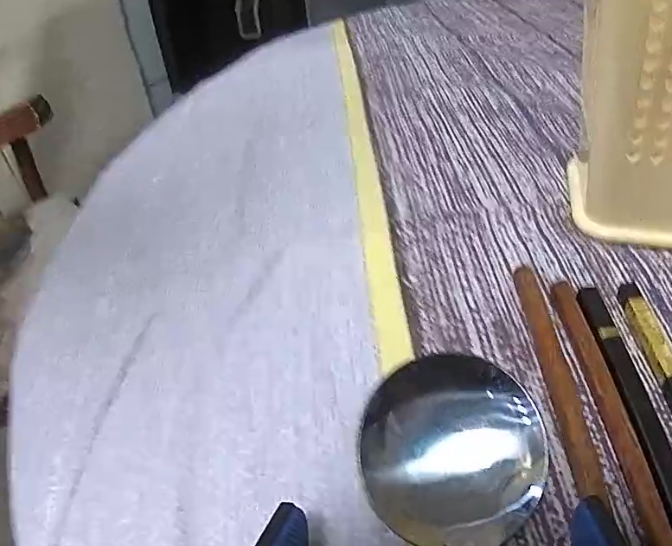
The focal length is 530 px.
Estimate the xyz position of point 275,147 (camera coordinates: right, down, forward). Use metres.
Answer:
(-0.034, -0.068, 0.280)

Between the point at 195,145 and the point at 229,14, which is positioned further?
the point at 229,14

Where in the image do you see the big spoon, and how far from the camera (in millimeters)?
(453, 452), 109 millimeters

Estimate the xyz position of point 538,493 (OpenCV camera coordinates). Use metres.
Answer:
(0.044, 0.048, 0.102)

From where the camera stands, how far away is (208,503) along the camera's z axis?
0.430 ft

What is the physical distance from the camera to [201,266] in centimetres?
21.1

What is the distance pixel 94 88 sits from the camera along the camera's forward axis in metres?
0.80

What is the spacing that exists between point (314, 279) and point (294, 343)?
0.03 m

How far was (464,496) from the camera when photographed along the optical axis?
4.10 inches

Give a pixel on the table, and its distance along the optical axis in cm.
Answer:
[196, 308], 19.3 cm

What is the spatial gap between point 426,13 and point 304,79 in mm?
196

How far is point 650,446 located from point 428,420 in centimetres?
6.0

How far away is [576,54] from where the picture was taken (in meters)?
0.34

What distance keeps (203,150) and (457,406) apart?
0.23 m

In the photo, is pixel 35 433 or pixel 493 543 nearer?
pixel 493 543

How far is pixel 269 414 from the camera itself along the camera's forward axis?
0.491 feet

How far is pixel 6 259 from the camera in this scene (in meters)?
0.50

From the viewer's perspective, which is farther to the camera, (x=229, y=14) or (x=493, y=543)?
(x=229, y=14)

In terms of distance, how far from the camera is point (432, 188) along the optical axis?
22.3cm
